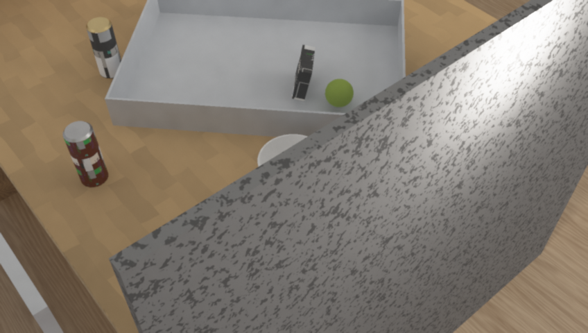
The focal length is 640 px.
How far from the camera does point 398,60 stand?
1.459m

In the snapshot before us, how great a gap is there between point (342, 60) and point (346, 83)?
15.7 centimetres

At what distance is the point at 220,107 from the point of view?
125.9 cm

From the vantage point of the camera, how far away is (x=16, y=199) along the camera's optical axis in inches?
79.76

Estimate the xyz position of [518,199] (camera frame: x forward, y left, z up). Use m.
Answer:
(1.342, -0.473, -0.069)

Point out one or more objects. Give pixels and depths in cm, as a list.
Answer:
- box (304,73): 131.2 cm
- can (104,46): 135.4 cm

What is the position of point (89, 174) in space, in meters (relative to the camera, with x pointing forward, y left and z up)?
(1.186, 0.381, -0.015)

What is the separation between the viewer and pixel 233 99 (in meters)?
1.377

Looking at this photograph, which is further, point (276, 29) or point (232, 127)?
point (276, 29)

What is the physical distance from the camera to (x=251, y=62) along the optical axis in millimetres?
1457

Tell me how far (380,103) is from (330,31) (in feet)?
2.795

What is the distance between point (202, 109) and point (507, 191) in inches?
24.60

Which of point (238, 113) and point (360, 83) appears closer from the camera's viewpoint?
point (238, 113)

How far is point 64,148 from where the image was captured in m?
1.287

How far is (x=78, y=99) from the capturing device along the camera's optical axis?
138.3 centimetres

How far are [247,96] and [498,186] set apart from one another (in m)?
0.553

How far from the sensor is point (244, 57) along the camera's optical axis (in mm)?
1469

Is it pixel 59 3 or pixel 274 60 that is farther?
pixel 59 3
